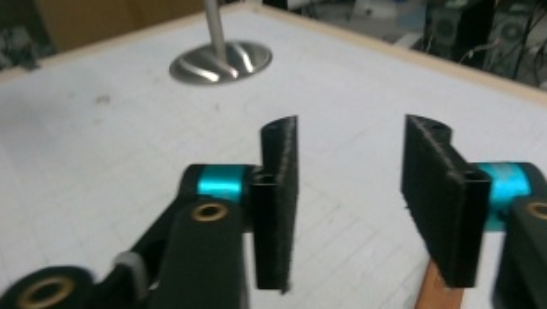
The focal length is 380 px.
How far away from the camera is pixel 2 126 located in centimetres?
48.0

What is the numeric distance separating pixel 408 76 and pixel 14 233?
1.430ft

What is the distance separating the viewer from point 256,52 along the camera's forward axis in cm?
56.5

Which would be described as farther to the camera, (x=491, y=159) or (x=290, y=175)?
(x=491, y=159)

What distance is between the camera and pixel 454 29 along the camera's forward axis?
155.7cm

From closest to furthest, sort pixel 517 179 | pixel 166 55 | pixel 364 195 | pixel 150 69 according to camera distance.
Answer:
pixel 517 179 < pixel 364 195 < pixel 150 69 < pixel 166 55

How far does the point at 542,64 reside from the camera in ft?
5.664

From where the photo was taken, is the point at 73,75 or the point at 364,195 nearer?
the point at 364,195

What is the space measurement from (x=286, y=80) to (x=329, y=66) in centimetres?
6.9

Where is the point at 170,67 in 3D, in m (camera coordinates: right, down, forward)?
(-0.145, -0.124, 0.556)

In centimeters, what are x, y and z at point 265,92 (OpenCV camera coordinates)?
(-0.9, -7.7, 47.8)

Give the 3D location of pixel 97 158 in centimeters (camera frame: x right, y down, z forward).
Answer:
(-17.4, 0.3, 40.4)

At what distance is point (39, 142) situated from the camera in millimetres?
441

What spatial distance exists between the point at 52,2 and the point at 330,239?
75.02 inches

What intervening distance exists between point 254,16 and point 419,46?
1.297 m

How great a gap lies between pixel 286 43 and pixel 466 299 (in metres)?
0.467

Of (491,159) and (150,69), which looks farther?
(150,69)

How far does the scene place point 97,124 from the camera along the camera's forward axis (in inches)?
18.02

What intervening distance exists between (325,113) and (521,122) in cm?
20.4

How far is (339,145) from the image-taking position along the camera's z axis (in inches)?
14.75

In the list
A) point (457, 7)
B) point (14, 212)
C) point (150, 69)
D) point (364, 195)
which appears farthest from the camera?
point (457, 7)

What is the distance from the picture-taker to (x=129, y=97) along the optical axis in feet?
1.652

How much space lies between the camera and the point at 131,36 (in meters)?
0.727
